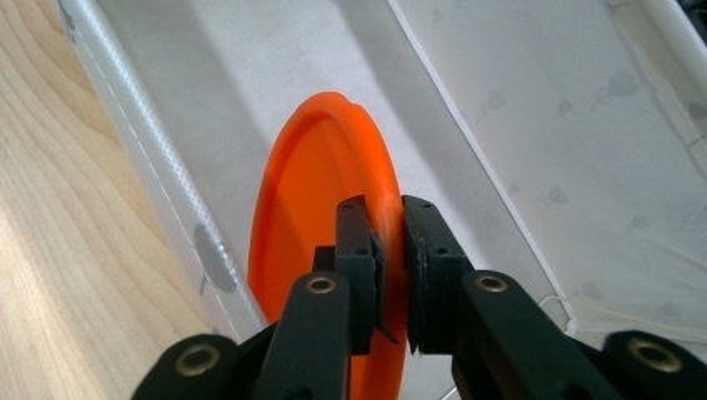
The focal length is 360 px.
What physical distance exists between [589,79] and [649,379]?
26.6 centimetres

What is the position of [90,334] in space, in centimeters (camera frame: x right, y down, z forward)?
(-16.8, 8.6, 23.1)

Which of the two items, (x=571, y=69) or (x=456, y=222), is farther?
(x=456, y=222)

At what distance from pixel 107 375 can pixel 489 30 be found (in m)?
0.379

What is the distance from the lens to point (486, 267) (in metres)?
0.339

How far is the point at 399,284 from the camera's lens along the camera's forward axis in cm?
8.8

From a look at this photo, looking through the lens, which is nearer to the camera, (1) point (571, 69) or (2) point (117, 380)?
(2) point (117, 380)

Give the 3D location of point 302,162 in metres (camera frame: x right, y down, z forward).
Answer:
(-0.027, -0.020, 0.198)

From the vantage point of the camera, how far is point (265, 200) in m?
0.220

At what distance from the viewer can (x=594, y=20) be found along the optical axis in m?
0.237

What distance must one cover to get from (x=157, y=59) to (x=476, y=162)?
11.74 inches

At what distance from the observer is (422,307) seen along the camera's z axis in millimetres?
77

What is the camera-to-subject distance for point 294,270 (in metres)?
0.204

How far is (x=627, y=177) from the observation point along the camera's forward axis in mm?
265

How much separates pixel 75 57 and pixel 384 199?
0.961 feet

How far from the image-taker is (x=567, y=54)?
0.261 m

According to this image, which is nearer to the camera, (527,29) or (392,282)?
(392,282)

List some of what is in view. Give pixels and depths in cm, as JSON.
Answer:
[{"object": "orange plate", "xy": [322, 192], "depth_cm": 18.7}]
